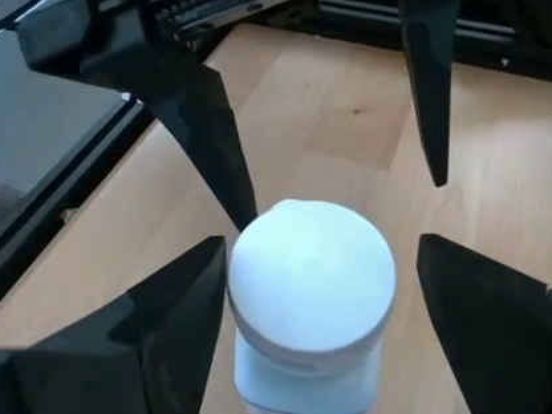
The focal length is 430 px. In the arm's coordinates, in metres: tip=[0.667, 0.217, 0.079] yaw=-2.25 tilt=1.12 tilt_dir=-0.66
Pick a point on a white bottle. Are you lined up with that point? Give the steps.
White bottle: pixel (311, 281)
Going straight down, the gripper lands at: (331, 257)
Offset right in the picture ≈ -0.005 m
Offset up in the picture ≈ -0.011 m
Picture right, in the arm's axes = (cos(yaw), sin(yaw)) = (cos(-2.25), sin(-2.25)) = (-0.628, -0.778)
Picture up, in the arm's axes = (-sin(yaw), cos(yaw)) = (0.778, -0.628)
Move = offset right * picture right + offset up * picture up = -0.005 * (-0.628, -0.778) + (-0.011) * (0.778, -0.628) = (-0.005, 0.011) m
Goal = tip + move = (0.667, 0.217) + (-0.005, 0.011) = (0.662, 0.228) m
Distance to move = sqrt((-0.005)^2 + 0.011^2) = 0.012 m
Lined up (within 0.02 m)? 0.012 < 0.02, so yes
